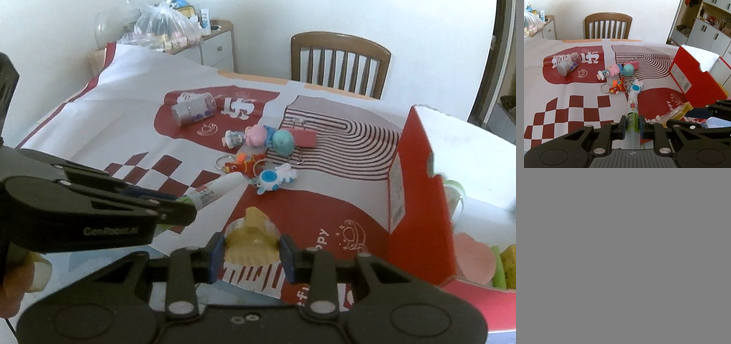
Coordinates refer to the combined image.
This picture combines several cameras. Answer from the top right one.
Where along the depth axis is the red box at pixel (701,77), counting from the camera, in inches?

About 9.2 in.

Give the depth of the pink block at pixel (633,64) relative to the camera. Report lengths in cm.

It's about 32.4 cm away.

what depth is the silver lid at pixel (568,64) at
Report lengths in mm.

The depth is 261 mm.

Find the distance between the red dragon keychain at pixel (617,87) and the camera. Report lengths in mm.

265 mm.

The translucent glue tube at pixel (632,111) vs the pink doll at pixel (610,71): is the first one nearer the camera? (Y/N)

Y

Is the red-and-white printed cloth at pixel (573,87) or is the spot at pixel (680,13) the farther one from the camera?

The spot at pixel (680,13) is the farther one.

